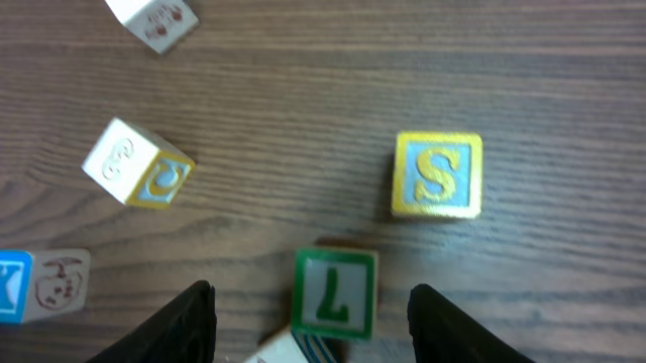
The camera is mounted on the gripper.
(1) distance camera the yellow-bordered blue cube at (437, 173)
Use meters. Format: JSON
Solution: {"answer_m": 0.116}
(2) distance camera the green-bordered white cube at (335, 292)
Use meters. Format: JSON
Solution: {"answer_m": 0.117}
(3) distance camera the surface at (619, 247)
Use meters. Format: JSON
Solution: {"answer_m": 0.127}
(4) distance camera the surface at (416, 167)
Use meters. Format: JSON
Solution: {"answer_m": 0.118}
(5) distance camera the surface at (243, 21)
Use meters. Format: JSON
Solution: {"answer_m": 0.183}
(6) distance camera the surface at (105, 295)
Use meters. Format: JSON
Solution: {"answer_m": 0.171}
